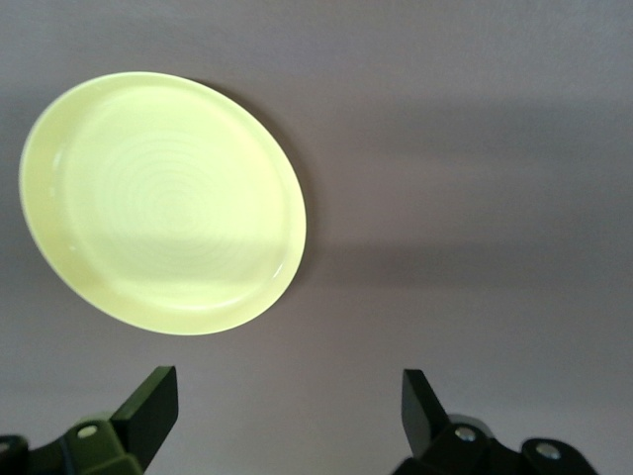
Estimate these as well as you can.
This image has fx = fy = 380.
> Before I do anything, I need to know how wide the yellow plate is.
187 mm
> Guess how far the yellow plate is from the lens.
262 mm
